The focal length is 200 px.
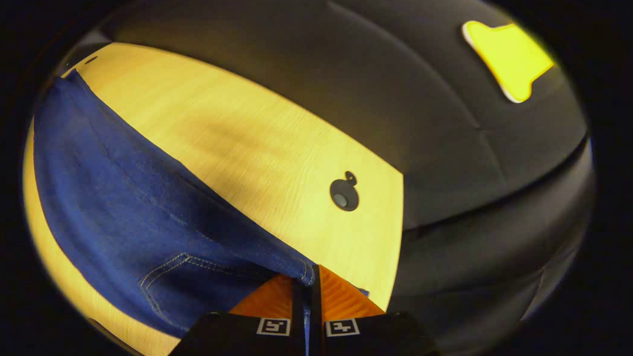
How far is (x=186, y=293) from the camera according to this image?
0.106 metres

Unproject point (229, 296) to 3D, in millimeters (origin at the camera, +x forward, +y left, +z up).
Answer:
(121, 71, -112)

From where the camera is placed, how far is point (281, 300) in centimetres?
8.3

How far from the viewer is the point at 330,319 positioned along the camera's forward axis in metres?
0.069

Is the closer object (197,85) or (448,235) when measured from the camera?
(197,85)

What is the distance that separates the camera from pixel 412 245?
56.1cm

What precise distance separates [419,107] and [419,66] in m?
0.080

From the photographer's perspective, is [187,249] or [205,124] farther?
[205,124]

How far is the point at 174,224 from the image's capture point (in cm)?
12.1

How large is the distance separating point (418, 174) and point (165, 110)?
1.633 ft

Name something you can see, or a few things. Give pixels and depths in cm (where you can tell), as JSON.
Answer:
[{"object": "jeans", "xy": [118, 203]}, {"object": "stitched back pocket", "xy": [184, 281], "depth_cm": 11.1}, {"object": "table", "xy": [256, 143], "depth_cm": 25.0}]

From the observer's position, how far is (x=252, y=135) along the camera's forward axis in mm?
252

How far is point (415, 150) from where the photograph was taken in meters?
0.338

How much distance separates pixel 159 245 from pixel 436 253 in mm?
661

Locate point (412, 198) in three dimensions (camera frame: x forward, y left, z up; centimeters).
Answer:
(48.3, -26.6, -6.2)

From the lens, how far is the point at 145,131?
0.547ft

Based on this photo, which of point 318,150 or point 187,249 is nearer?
point 187,249

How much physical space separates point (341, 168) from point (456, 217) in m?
0.439
